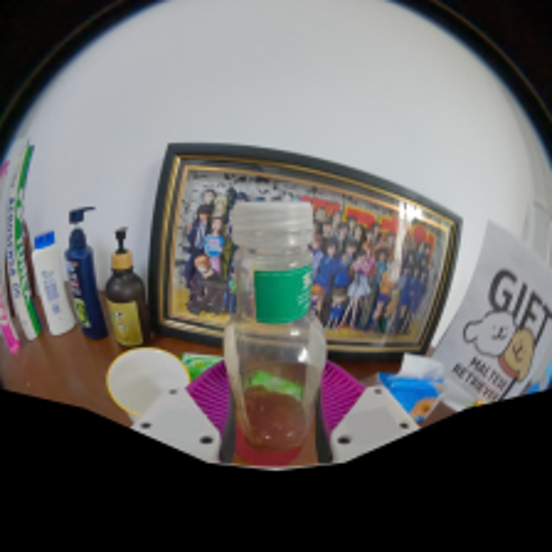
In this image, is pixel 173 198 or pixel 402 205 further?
pixel 402 205

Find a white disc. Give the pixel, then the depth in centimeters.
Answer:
(144, 378), 20.3 centimeters

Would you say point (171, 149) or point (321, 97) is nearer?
point (171, 149)

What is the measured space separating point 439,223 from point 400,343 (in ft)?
0.90

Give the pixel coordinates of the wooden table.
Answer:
(62, 370)

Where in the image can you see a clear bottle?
(274, 333)

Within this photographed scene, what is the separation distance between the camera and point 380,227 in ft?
1.13

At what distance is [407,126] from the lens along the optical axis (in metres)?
0.31

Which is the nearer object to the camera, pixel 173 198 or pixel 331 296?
pixel 173 198

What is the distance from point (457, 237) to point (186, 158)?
1.800ft

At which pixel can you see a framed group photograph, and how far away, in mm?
[361, 269], 356 mm

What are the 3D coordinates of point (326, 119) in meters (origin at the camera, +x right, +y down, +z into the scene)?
(0.093, -0.293, 0.319)

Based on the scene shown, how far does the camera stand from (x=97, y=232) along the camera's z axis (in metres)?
0.36

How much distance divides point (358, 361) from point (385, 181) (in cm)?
34.1

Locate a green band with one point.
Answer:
[284,294]

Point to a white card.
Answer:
(511, 333)

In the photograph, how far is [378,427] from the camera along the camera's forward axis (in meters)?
0.06

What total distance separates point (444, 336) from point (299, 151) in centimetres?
44.0

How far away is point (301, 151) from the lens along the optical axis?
1.121 ft

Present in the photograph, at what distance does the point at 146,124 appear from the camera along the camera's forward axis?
300mm

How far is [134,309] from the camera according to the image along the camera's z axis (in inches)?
10.67

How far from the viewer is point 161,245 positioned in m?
0.31

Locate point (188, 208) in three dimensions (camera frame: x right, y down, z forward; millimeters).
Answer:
(-146, -110, 322)
